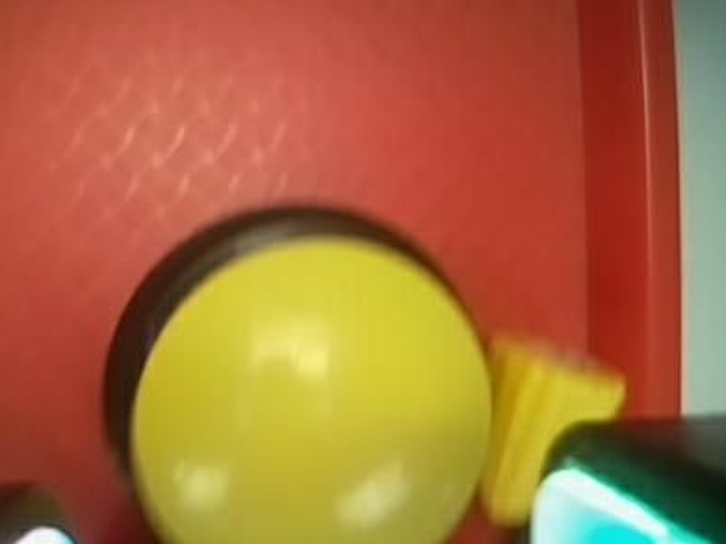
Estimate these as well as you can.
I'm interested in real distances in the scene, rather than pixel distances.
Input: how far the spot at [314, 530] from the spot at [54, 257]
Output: 8 centimetres.
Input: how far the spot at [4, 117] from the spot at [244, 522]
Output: 10 centimetres.
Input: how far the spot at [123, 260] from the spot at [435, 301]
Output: 7 centimetres.
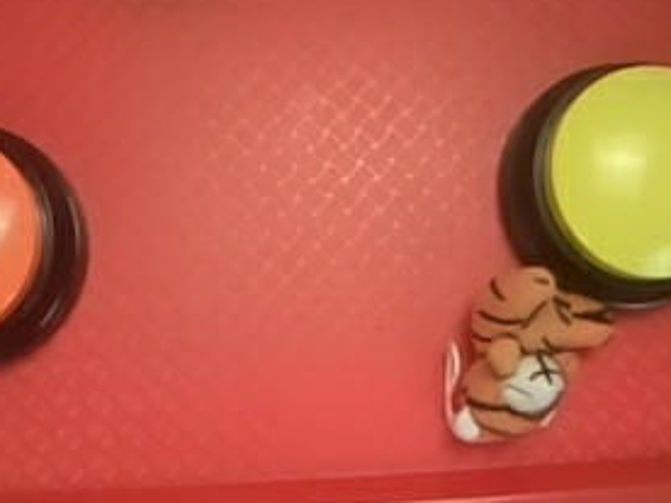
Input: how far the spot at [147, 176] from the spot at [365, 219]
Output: 8 centimetres.
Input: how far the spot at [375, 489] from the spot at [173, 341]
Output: 9 centimetres.
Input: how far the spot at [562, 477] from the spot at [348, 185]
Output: 13 centimetres.
